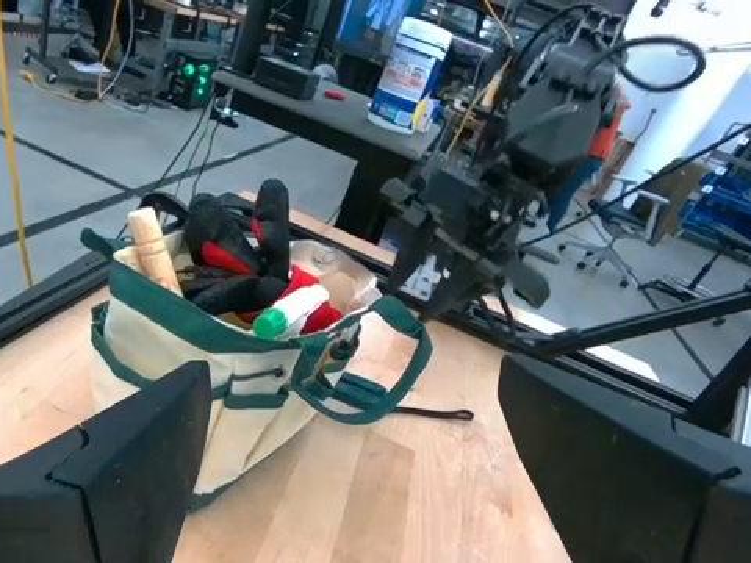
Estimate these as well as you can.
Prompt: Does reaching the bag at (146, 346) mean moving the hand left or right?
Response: left

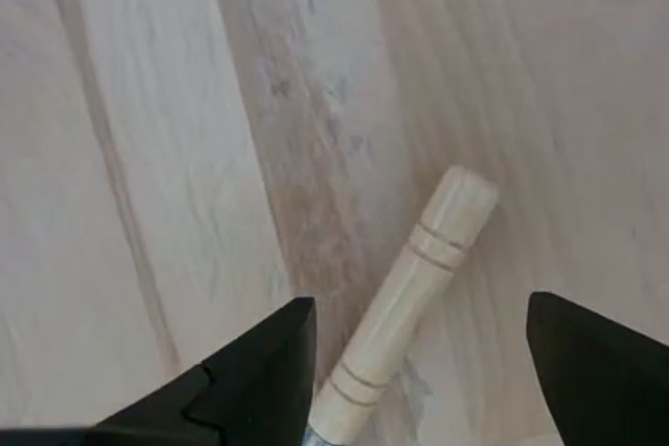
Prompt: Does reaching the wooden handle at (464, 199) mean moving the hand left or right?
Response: right

